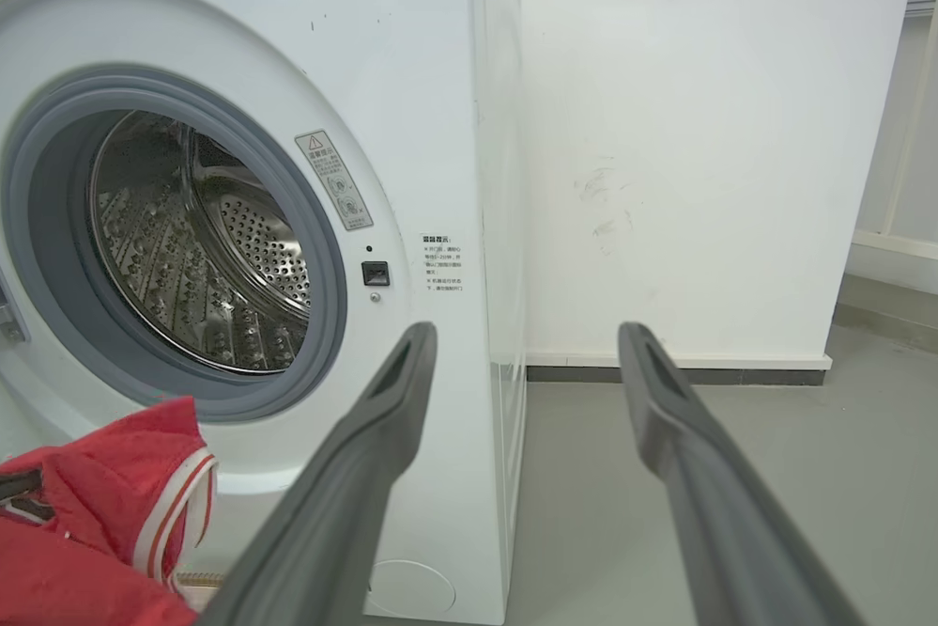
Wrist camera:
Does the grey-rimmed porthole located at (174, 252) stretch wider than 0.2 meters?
yes

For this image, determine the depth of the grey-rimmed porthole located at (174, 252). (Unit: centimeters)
75.1 centimeters

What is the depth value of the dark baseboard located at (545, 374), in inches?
44.7 inches

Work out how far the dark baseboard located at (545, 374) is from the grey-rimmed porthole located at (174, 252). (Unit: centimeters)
78.2 centimeters

